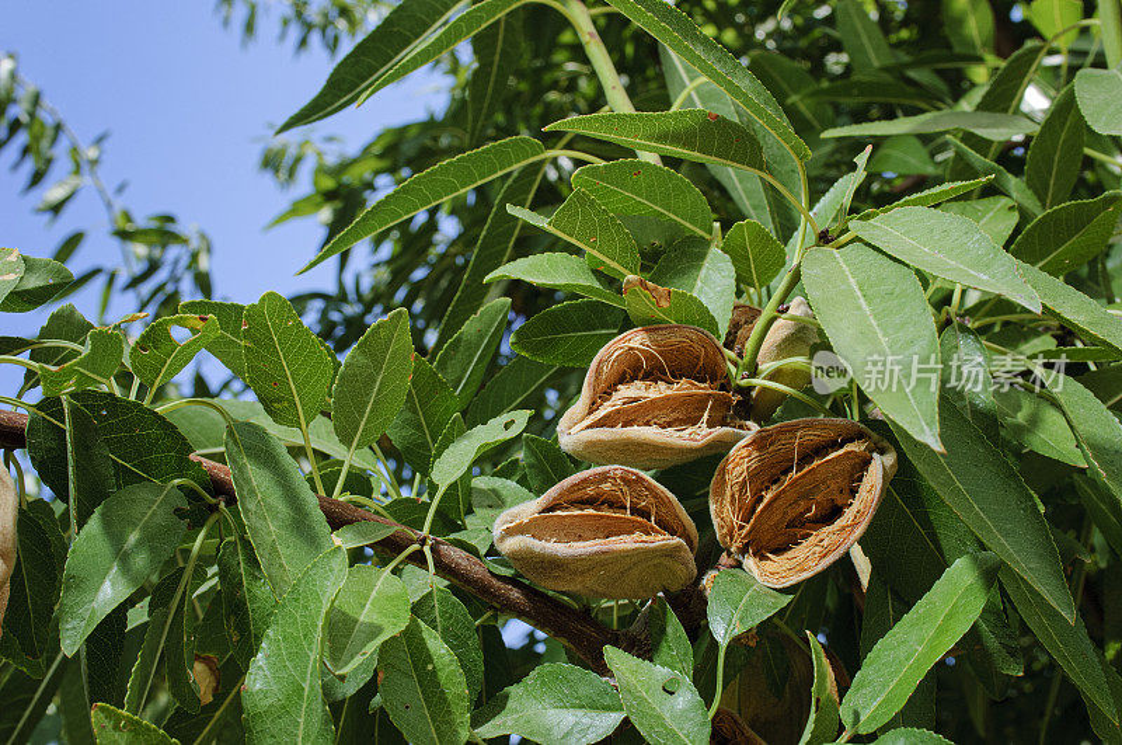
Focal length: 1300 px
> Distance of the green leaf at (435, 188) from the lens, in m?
0.313 m
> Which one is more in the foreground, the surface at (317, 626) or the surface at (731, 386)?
the surface at (317, 626)
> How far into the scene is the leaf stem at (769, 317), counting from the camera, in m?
0.279 m
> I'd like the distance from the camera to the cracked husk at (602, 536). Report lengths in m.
0.259 m
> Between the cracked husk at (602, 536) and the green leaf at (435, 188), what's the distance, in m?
0.102 m
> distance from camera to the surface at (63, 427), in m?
0.262 m
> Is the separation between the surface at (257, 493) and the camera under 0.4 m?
yes
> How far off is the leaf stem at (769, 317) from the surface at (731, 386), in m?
0.017 m
